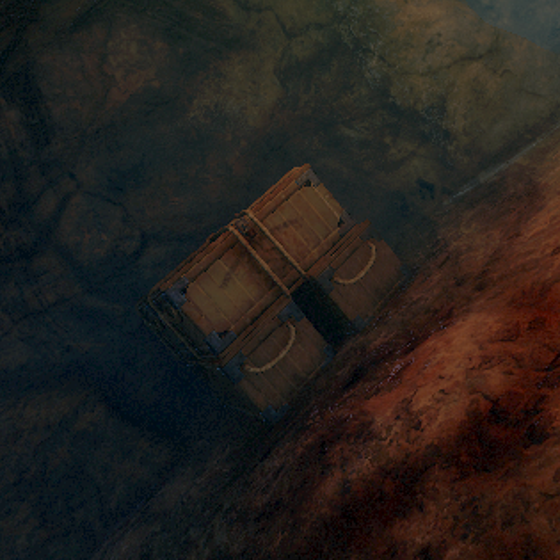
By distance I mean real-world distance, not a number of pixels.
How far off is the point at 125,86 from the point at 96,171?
4.77ft

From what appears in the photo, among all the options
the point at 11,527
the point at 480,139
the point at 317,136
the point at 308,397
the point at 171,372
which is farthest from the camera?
the point at 317,136

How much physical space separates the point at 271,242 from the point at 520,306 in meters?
2.61

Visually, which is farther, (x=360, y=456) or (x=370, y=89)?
(x=370, y=89)

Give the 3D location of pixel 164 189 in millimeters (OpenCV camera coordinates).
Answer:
(-1870, -1493, 9197)

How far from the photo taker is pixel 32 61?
7699 mm

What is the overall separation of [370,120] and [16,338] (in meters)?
6.51

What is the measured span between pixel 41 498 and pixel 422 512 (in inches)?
214

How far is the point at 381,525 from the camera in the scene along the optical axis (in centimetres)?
315

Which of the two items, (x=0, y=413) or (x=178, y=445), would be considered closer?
(x=178, y=445)

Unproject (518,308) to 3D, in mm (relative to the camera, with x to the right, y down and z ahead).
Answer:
(1639, 186, 3896)

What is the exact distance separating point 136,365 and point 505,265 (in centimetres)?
608

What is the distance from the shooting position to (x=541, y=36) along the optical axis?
50.4 feet

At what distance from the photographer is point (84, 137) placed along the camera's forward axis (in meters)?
8.76

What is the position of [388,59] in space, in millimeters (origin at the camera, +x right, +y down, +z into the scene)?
(1651, -3369, 8460)

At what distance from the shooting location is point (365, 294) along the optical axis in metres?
6.05

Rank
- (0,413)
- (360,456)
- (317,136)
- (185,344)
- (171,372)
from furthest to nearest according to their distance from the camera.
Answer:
(317,136), (171,372), (0,413), (185,344), (360,456)

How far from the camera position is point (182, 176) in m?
9.25

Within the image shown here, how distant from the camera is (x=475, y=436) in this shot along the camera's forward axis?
10.3 ft

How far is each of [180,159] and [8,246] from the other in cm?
298

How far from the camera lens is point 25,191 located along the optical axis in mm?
8456

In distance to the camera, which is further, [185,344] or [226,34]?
[226,34]

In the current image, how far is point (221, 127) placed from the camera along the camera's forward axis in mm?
9307
